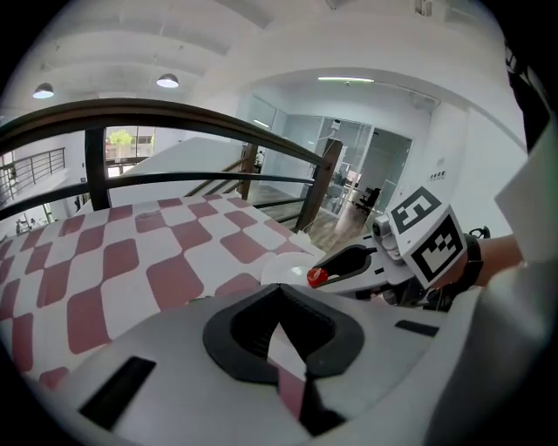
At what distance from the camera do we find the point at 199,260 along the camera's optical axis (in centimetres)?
21.1

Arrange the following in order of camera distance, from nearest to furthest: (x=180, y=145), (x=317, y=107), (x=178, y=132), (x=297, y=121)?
(x=180, y=145) → (x=317, y=107) → (x=297, y=121) → (x=178, y=132)

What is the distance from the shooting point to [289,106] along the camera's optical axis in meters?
3.257

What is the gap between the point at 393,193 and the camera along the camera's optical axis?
7.594 feet

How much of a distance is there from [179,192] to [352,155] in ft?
12.083

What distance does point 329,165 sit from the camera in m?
1.352

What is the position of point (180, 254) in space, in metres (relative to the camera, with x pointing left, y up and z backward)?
(0.182, -0.060, -0.205)

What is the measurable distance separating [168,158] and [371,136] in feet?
12.800

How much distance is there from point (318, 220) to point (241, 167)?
2021 millimetres

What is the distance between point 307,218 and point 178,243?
1.534 m

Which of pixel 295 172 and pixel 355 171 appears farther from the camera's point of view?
pixel 295 172

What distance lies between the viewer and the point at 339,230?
2.833 metres

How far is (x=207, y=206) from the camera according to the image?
1.188 feet

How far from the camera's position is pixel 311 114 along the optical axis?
117.58 inches

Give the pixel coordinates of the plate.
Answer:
(281,271)

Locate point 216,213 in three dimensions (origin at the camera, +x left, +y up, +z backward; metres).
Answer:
(0.177, 0.023, -0.350)

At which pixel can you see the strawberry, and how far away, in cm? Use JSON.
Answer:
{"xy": [318, 278], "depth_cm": 19.0}

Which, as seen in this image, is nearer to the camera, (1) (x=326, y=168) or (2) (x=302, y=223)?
(1) (x=326, y=168)

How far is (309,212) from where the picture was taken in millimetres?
1615
